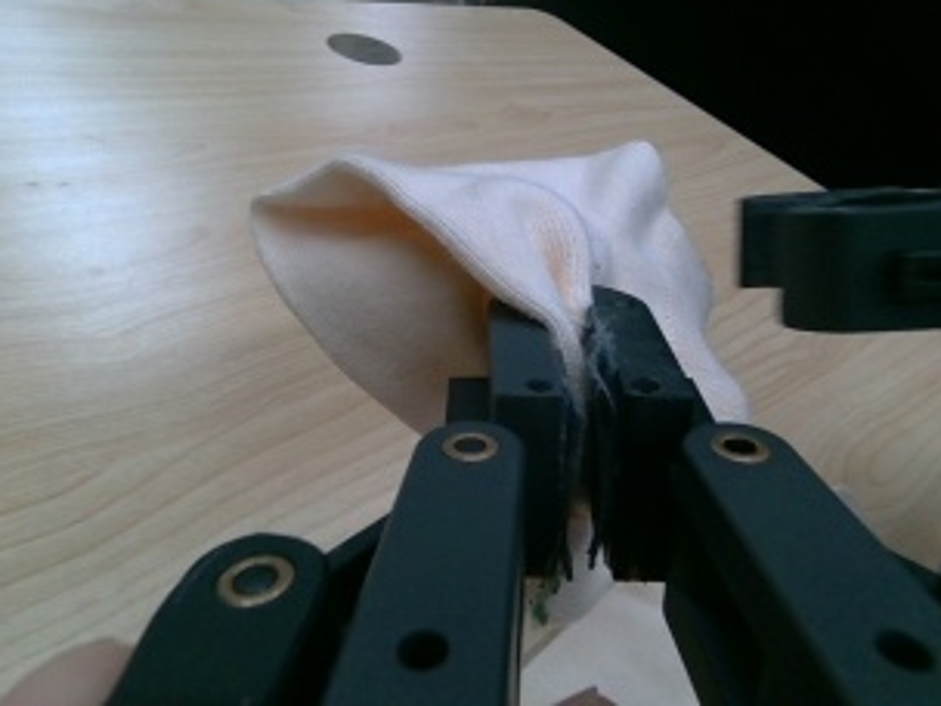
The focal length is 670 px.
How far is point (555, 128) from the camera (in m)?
0.436
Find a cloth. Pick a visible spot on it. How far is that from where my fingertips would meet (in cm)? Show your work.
Where the fingertips would meet: at (555, 346), depth ~ 11.2 cm
Cloth: at (391, 239), depth ~ 10.5 cm
Forward = object depth - fingertip depth = 10.5 - 11.2 = -0.7 cm
Right of the fingertips ~ -2.6 cm
Down from the fingertips ~ -1.7 cm
Distance = sqrt(forward**2 + right**2 + down**2) = sqrt((-0.7)**2 + (-2.6)**2 + (-1.7)**2) = 3.2 cm
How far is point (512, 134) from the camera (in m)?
0.412
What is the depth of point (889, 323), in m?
0.134
